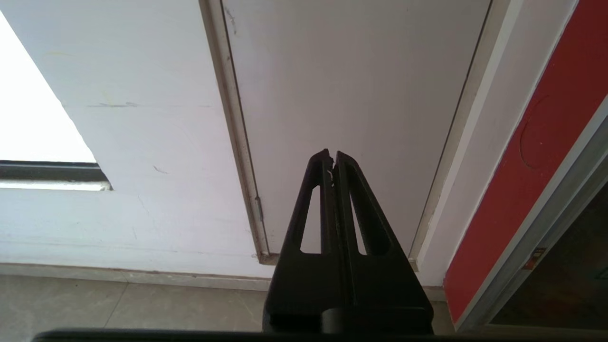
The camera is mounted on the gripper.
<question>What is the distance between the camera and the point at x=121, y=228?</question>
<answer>Approximately 41.8 in</answer>
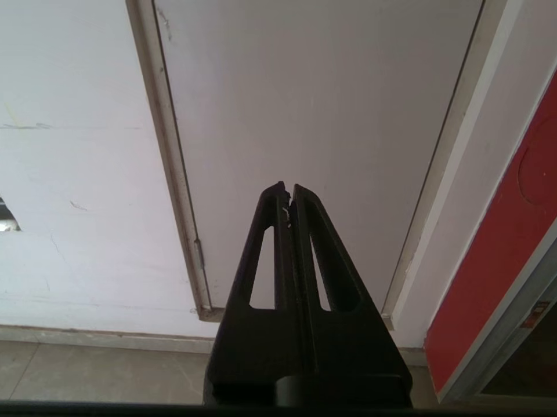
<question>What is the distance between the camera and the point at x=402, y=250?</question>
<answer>Approximately 36.7 in</answer>
